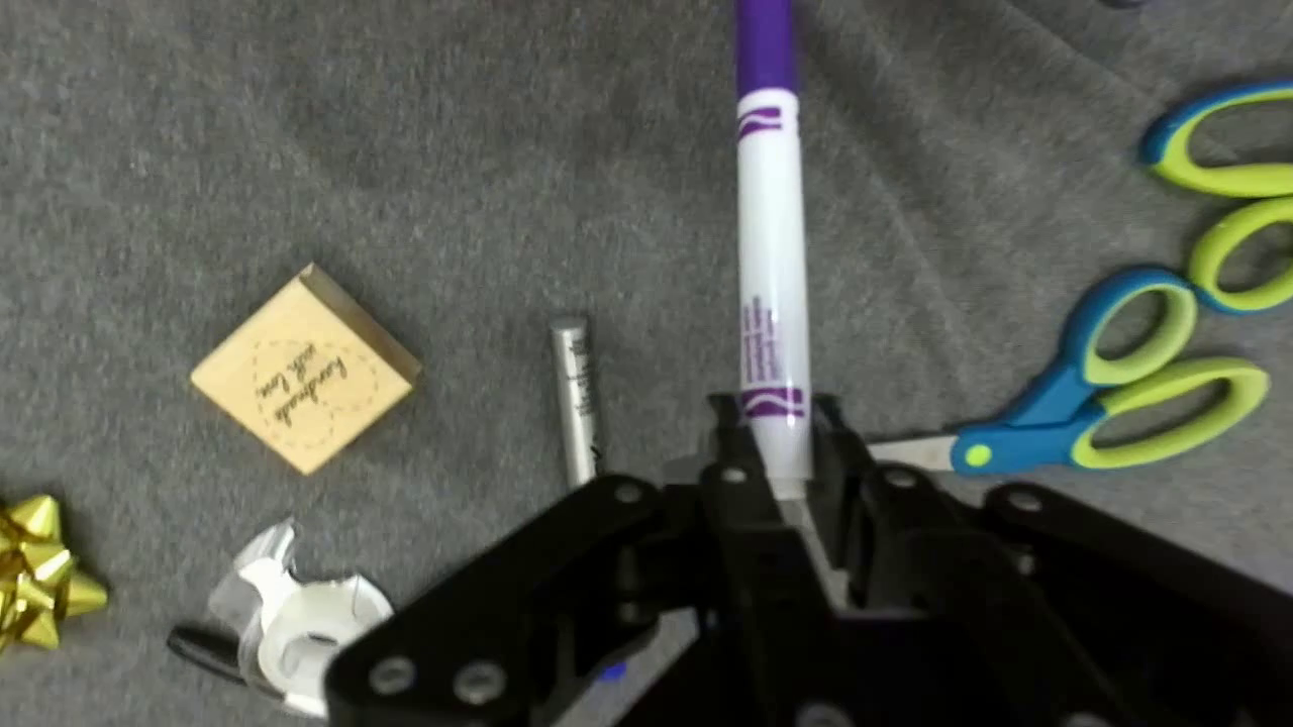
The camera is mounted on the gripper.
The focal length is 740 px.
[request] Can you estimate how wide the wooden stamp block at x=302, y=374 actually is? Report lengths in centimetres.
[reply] 5.6 centimetres.
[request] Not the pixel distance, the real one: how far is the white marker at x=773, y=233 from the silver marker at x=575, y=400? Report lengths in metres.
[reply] 0.129 metres.
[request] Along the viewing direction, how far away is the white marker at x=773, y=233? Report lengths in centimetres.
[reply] 16.5 centimetres.
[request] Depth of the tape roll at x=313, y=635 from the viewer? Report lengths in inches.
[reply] 11.7 inches.
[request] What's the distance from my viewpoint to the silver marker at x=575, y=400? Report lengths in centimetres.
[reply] 27.4 centimetres.
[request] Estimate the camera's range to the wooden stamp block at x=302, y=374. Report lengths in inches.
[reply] 9.6 inches.
